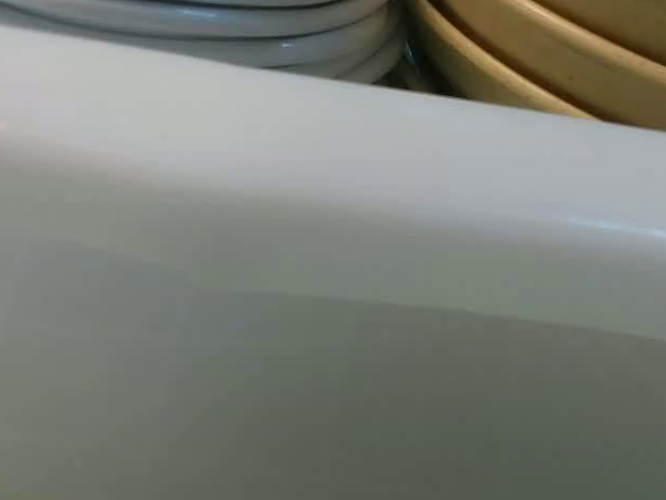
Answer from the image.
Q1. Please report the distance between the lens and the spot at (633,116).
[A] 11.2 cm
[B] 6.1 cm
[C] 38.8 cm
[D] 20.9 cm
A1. [D] 20.9 cm

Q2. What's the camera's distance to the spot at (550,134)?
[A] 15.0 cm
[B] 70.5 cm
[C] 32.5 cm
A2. [A] 15.0 cm

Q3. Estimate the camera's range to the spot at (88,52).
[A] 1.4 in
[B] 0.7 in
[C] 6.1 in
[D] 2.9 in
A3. [C] 6.1 in

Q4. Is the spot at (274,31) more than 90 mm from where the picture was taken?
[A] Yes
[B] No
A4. [A] Yes

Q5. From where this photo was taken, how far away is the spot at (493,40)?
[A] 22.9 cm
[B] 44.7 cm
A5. [A] 22.9 cm

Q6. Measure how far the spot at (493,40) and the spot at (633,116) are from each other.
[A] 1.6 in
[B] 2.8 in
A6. [A] 1.6 in

